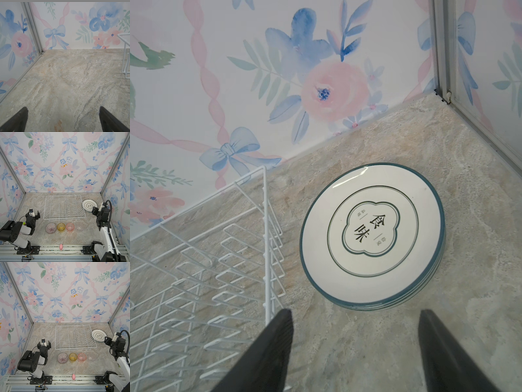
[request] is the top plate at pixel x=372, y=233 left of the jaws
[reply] no
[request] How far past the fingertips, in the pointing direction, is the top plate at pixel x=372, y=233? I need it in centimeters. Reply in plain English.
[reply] Along where the gripper points, the separation between its tips and the top plate at pixel x=372, y=233 is 18.6 centimeters.
